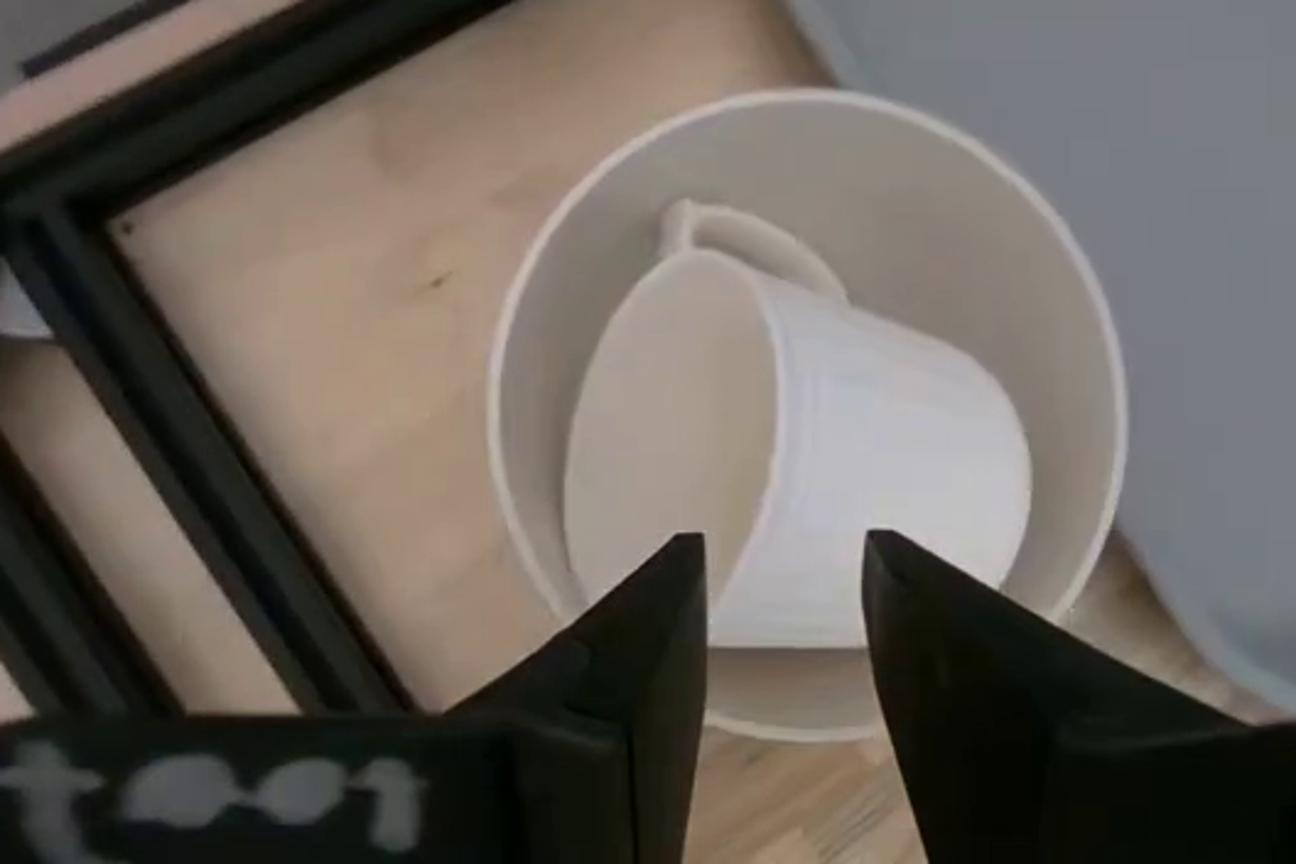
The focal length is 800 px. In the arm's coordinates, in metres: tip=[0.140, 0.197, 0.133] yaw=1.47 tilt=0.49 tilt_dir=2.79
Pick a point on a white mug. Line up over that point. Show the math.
White mug: pixel (806, 482)
Where the gripper would land: (747, 558)
Error right in the image ≈ 0.012 m
Error up in the image ≈ 0.015 m
Image right, in the arm's axes = (cos(yaw), sin(yaw)) = (cos(1.47), sin(1.47)) = (0.101, 0.995)
Image up, in the arm's axes = (-sin(yaw), cos(yaw)) = (-0.995, 0.101)
Move = error right × image right + error up × image up = 0.012 × (0.101, 0.995) + 0.015 × (-0.995, 0.101) = (-0.014, 0.013) m
Goal = tip + move = (0.140, 0.197) + (-0.014, 0.013) = (0.126, 0.210) m
Distance to move = √((-0.014)² + 0.013²) = 0.019 m
Lined up before moving (within 0.02 m)? 0.019 < 0.02, so yes
